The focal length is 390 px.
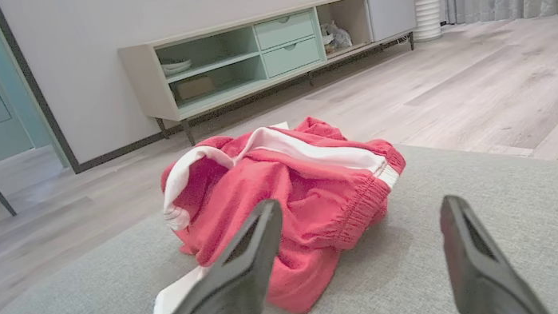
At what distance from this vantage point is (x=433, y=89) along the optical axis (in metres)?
1.912

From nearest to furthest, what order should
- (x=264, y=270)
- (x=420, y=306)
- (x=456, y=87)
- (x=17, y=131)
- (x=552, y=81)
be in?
1. (x=264, y=270)
2. (x=420, y=306)
3. (x=552, y=81)
4. (x=456, y=87)
5. (x=17, y=131)

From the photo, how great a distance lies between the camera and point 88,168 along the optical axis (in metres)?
2.172

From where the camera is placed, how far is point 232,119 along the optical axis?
2362mm

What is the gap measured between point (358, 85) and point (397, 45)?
3.816 ft

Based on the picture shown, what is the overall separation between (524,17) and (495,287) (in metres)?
3.886

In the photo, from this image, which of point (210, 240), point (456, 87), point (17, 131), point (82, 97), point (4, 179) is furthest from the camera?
point (17, 131)

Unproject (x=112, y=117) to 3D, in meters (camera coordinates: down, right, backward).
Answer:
(-0.196, -0.817, -2.180)

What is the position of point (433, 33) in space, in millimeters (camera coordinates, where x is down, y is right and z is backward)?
(-1025, 1260, -3122)

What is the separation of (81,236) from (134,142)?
2.907ft

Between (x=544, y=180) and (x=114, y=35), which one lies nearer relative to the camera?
(x=544, y=180)

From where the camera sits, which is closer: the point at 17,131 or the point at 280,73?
the point at 280,73

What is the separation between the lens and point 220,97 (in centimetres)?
216.4

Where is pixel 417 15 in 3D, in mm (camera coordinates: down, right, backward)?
(-1129, 1092, -3045)

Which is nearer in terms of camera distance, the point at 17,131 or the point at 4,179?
the point at 4,179

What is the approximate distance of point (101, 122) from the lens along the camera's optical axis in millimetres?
2156

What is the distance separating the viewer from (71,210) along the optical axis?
1.708m

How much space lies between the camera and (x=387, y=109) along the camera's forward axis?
1.812m

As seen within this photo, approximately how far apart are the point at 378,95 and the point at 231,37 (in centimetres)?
88.4

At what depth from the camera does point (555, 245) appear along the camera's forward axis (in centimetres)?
23.2

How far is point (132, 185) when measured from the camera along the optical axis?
177.2 centimetres

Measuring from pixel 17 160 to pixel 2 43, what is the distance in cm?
117.5

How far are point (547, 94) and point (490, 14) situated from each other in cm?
230.9
